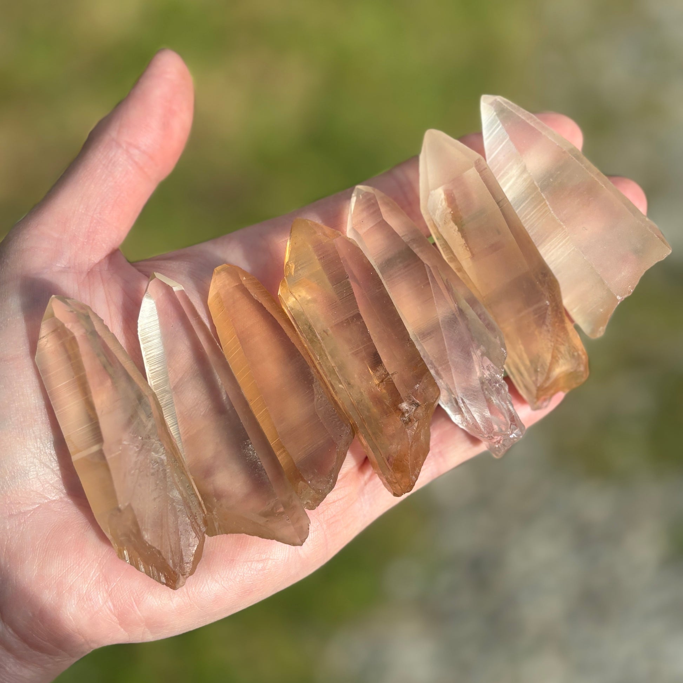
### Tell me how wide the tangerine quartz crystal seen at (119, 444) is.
About 2.4 cm.

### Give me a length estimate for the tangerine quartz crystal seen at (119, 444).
About 7.6 cm.

